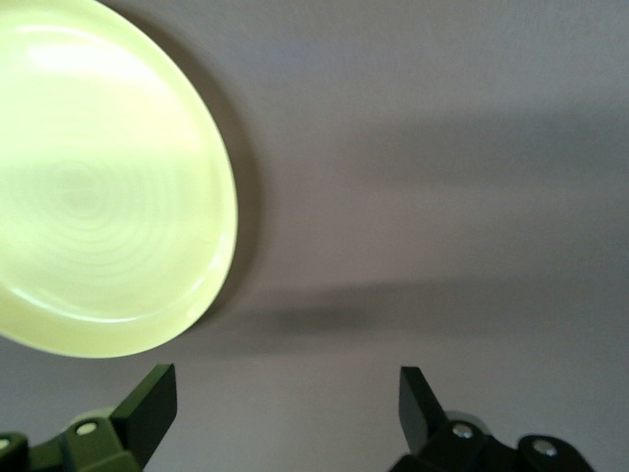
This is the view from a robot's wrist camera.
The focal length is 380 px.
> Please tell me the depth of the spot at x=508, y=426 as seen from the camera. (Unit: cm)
23.3 centimeters.
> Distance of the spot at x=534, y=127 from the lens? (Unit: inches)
6.9 inches.
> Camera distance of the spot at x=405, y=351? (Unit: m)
0.220 meters.
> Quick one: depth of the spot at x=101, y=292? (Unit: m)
0.216 meters.
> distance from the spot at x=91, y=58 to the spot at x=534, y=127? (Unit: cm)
20.6 centimeters.
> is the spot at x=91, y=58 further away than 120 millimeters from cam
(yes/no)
Yes.
